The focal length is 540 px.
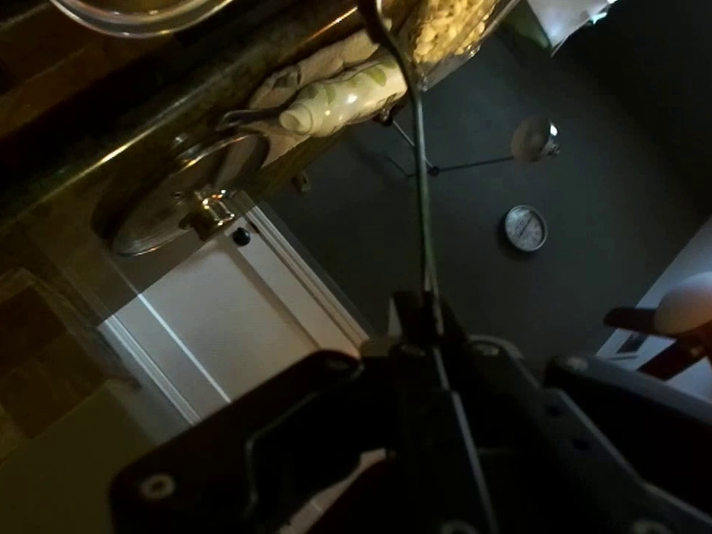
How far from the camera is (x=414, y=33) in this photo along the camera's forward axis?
63.2cm

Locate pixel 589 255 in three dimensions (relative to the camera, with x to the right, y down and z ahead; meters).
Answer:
(1.276, -0.062, 3.086)

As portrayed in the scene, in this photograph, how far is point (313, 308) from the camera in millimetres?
2158

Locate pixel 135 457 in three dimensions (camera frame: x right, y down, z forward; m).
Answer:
(-0.172, 0.149, 0.412)

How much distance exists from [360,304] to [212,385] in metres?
0.71

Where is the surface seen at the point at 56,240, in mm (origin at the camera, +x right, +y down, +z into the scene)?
(-241, -21, 423)

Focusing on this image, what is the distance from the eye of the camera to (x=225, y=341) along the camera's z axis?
205.3 cm

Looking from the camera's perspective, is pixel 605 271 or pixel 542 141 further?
pixel 605 271

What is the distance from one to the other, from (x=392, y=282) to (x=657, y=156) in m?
1.90

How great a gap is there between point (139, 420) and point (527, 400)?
0.39m

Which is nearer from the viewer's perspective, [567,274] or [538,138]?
[538,138]

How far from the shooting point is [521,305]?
2.93m

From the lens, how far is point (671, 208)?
3.23 m

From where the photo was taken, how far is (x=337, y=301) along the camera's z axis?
2180mm

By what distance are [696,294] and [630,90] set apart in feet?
5.44

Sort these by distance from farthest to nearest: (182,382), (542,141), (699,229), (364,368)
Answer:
(699,229)
(542,141)
(182,382)
(364,368)

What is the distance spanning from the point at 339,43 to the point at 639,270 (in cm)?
306.7

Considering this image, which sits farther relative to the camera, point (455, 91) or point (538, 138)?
point (455, 91)

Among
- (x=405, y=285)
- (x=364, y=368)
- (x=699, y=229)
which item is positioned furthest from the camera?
(x=699, y=229)

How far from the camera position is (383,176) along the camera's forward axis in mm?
2690

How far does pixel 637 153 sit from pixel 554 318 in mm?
1112

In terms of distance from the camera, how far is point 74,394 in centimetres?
39.9

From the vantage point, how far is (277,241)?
215.7 centimetres
